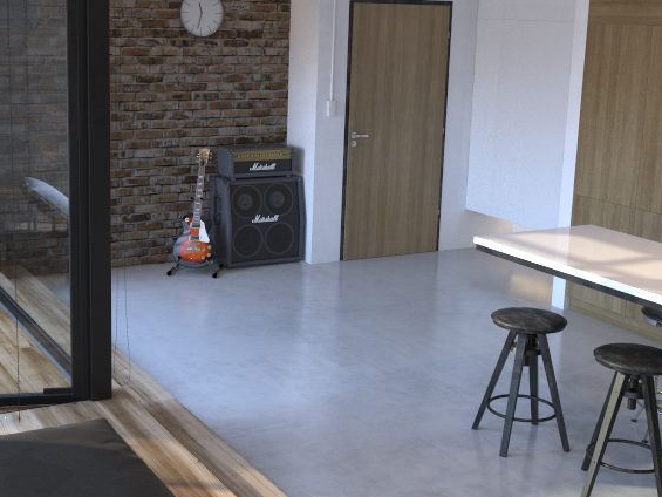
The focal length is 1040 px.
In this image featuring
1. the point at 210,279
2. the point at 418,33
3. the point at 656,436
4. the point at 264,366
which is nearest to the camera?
the point at 656,436

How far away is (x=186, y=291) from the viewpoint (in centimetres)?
752

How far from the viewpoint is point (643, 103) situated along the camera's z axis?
665 cm

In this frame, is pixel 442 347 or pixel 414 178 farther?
pixel 414 178

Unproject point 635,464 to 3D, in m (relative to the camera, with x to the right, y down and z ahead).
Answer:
(1.41, 1.00, 4.93)

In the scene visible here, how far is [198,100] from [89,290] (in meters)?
3.66

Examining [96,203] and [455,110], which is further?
[455,110]

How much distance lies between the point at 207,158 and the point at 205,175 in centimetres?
18

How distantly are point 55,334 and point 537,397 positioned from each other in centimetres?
237

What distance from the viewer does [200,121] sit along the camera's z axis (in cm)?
819

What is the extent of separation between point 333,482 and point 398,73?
4635 millimetres

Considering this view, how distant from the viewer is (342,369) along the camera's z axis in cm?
603

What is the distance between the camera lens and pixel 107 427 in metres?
3.70

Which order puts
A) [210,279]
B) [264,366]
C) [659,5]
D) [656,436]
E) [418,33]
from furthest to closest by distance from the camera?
[418,33] > [210,279] > [659,5] > [264,366] > [656,436]

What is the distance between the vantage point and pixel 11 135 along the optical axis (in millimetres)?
4341

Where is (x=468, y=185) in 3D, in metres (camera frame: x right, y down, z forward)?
(1.19, -0.55, 9.11)

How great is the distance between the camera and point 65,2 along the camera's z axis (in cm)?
447

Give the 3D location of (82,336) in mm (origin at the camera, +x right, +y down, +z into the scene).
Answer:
(-1153, 411, 4787)

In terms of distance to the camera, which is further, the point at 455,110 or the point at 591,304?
the point at 455,110

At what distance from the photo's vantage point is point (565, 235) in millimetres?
5524

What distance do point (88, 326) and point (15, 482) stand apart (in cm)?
165

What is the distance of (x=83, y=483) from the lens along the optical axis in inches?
126

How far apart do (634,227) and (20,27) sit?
4154 mm
